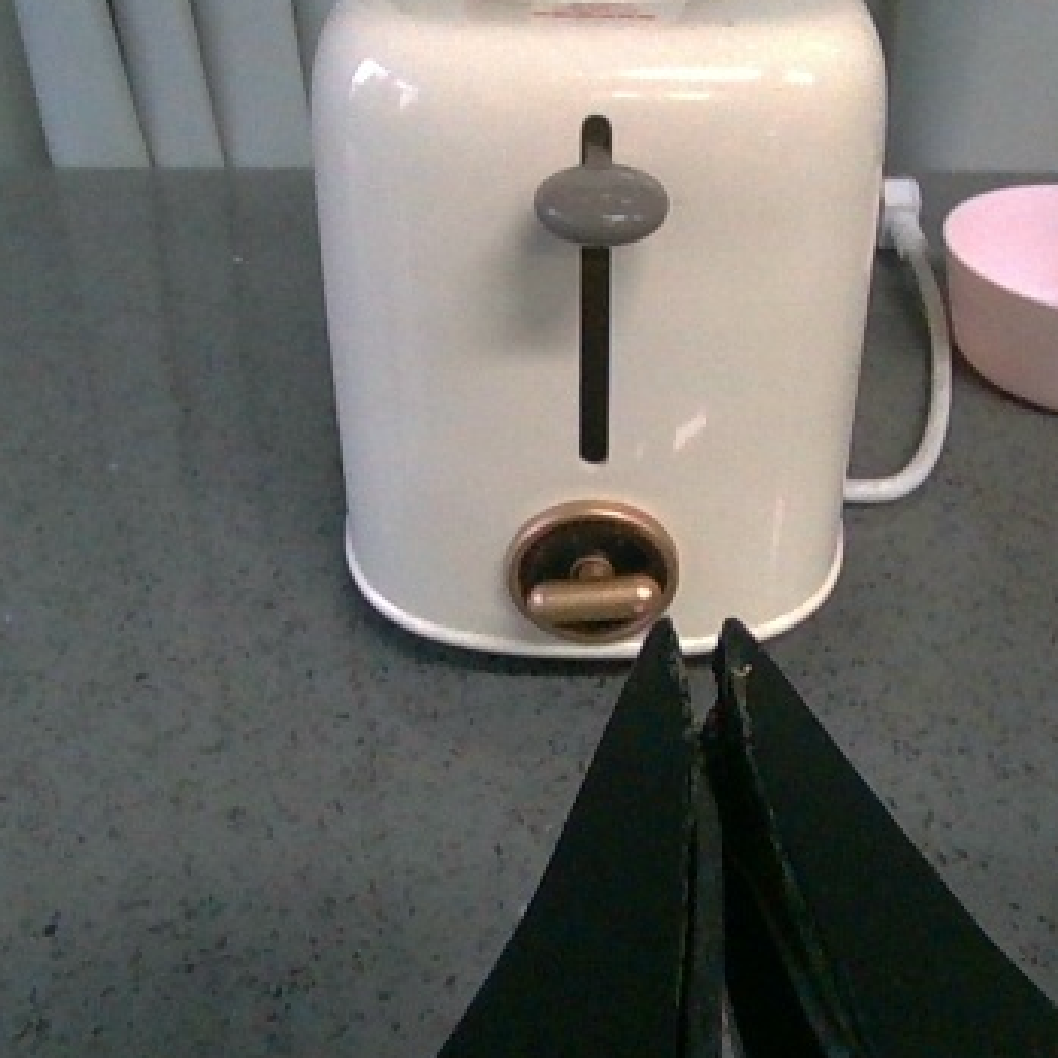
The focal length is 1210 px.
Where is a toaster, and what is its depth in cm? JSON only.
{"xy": [601, 186], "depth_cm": 21.9}
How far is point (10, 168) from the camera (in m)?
0.619
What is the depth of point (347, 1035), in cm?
22.8
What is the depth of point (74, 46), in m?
0.590
